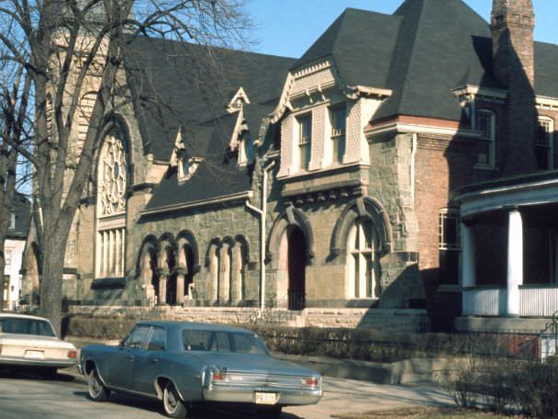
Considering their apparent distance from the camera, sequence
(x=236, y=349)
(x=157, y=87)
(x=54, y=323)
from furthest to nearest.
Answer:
(x=157, y=87) → (x=54, y=323) → (x=236, y=349)

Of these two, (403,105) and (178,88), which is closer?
(403,105)

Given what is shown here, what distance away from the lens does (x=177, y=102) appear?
1884 inches

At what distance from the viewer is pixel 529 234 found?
30616 millimetres

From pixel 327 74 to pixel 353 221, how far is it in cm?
492

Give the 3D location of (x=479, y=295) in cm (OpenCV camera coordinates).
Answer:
(537, 230, 2577)

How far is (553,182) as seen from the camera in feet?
76.5

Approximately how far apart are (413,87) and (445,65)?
7.95ft

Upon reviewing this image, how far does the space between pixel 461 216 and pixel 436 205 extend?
221cm

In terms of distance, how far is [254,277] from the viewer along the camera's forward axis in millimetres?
35413

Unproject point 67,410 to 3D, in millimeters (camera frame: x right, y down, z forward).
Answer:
(-3227, 3060, 14494)

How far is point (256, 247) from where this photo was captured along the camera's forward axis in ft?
117

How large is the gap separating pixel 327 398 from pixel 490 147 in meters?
15.3

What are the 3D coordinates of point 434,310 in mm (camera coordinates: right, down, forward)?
(4682, 3026, 28924)

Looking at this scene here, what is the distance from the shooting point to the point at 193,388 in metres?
13.8

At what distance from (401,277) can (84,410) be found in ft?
51.0

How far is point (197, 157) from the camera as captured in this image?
41.8 meters

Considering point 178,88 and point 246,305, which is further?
point 178,88

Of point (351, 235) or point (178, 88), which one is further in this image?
point (178, 88)

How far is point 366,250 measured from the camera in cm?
3036

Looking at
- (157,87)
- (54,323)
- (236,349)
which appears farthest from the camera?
(157,87)

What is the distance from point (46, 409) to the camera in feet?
47.1

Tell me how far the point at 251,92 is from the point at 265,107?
483 centimetres
